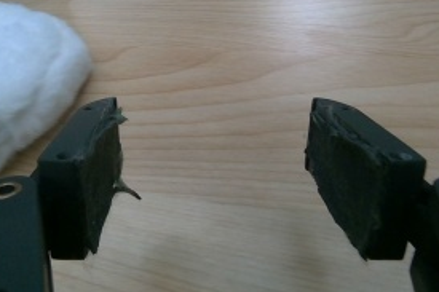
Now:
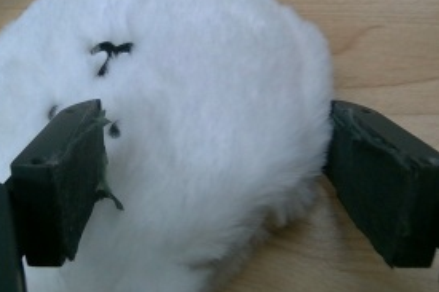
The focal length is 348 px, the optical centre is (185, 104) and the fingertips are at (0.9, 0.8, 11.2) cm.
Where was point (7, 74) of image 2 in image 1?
out of view
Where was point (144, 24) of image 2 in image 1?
out of view
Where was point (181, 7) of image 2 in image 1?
out of view
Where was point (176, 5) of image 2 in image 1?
out of view
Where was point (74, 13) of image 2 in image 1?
out of view
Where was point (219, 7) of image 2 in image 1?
[18, 20]
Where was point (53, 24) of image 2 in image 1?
out of view
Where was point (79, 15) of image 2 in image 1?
out of view
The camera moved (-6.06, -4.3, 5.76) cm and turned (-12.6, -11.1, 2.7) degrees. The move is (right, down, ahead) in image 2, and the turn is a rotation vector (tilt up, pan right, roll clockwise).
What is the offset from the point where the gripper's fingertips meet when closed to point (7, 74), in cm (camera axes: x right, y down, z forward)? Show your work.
In image 1: out of view, so can't triangulate
Estimated depth: about 13.7 cm
Right of the camera = (x - centre x) * depth / focal length = (7 - 185) * 13.7 / 348 = -7.0 cm
Down from the camera = (y - centre y) * depth / focal length = (74 - 104) * 13.7 / 348 = -1.2 cm
Offset = (right, down, depth) - fingertips = (-7.0, -1.2, 13.7) - (0.9, 0.8, 11.2) = (-7.9, -2.0, 2.5) cm
Between the fingers? no
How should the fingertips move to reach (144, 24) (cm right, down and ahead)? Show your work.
In image 1: out of view, so can't triangulate
Estimated depth: about 11.4 cm
Right of the camera = (x - centre x) * depth / focal length = (144 - 185) * 11.4 / 348 = -1.3 cm
Down from the camera = (y - centre y) * depth / focal length = (24 - 104) * 11.4 / 348 = -2.6 cm
Offset = (right, down, depth) - fingertips = (-1.3, -2.6, 11.4) - (0.9, 0.8, 11.2) = (-2.2, -3.4, 0.2) cm
Between the fingers? no
